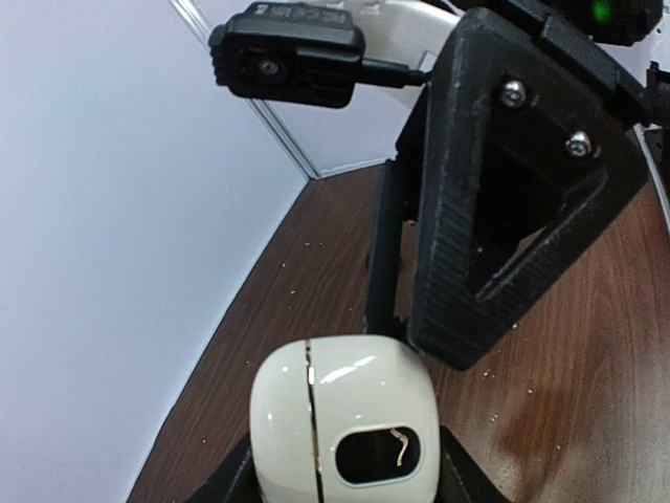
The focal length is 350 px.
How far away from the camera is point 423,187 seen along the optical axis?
81 millimetres

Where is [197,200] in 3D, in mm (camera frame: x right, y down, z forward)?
(-291, -122, 651)

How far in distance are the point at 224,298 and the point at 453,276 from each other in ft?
2.199

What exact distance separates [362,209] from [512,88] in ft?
1.854

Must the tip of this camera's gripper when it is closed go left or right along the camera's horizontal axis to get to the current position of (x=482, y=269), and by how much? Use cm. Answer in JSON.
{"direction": "right", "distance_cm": 4.8}

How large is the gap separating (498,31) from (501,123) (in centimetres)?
2.4

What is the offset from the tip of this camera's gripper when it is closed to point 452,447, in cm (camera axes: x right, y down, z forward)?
(2.5, -0.9, -2.0)

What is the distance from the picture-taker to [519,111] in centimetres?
7.5

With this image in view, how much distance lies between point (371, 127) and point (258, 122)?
0.272 metres

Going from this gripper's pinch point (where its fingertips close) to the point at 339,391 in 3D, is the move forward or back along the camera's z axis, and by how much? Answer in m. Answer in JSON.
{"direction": "back", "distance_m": 0.022}

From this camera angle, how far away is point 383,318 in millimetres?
115

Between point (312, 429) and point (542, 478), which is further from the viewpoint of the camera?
point (542, 478)

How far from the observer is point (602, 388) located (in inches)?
9.46

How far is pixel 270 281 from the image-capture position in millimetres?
640

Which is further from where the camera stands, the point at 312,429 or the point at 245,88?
the point at 245,88

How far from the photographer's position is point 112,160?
20.28 inches

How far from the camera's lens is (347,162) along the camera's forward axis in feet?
2.714

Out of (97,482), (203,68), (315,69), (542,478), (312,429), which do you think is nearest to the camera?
(312,429)

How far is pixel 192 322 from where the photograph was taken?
0.623m

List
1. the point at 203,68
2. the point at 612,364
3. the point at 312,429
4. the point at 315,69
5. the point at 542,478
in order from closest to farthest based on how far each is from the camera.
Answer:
the point at 312,429
the point at 315,69
the point at 542,478
the point at 612,364
the point at 203,68

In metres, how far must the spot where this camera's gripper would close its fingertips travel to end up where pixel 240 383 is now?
0.455

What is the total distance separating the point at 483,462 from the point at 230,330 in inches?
18.82

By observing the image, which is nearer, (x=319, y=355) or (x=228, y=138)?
(x=319, y=355)

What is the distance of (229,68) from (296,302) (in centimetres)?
46.6

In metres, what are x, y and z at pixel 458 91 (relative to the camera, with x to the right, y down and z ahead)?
(0.026, -0.039, 0.071)

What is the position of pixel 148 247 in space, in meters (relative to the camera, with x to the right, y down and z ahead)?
(-0.353, -0.026, 0.568)

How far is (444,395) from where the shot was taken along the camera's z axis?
328 mm
